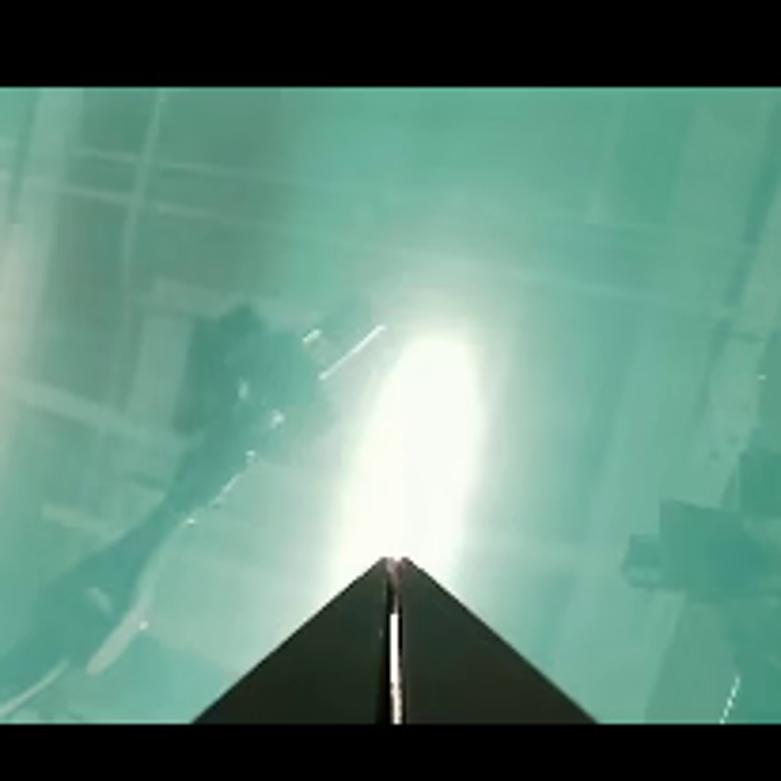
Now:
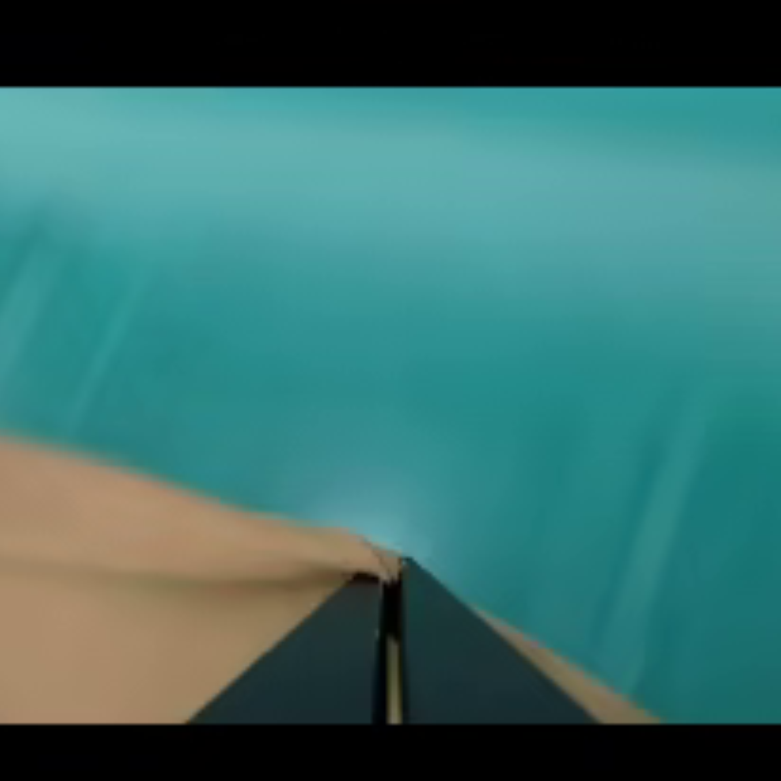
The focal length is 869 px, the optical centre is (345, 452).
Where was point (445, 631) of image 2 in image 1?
on the gripper
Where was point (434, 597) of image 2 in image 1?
on the gripper
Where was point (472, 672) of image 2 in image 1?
on the gripper
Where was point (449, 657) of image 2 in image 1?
on the gripper
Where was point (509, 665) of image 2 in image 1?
on the gripper
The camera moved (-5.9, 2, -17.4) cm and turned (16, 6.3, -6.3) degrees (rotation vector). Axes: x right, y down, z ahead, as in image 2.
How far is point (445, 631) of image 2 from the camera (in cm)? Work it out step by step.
In image 1: it moves with the camera, so can't triangulate
Depth by eye ≈ 13.4 cm
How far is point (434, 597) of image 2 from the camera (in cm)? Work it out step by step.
In image 1: it moves with the camera, so can't triangulate
Depth by eye ≈ 15.0 cm
